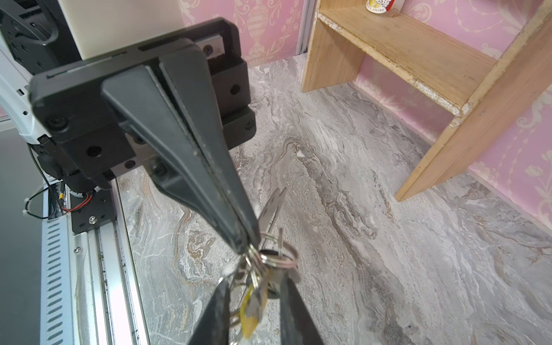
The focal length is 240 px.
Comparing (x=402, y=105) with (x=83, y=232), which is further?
(x=402, y=105)

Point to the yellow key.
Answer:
(249, 312)

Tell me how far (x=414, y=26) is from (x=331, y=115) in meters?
0.26

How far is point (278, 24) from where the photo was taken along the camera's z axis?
2.696 feet

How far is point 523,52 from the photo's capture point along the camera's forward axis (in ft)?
1.01

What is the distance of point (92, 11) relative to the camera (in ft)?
0.31

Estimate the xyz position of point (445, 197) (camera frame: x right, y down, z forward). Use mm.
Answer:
(353, 47, 556)

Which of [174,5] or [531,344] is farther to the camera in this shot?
[531,344]

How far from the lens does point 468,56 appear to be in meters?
0.48

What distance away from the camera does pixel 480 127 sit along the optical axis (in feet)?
1.41

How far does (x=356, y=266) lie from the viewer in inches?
17.50

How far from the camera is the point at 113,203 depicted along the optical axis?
0.45 m

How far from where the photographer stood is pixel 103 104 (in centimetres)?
9.7

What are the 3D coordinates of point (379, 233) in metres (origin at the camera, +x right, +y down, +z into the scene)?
(0.191, 0.105, 0.487)

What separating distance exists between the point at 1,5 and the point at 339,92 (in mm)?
726

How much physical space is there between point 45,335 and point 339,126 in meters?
0.67

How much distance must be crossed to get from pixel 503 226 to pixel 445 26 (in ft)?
1.34

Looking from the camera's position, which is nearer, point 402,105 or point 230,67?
point 230,67
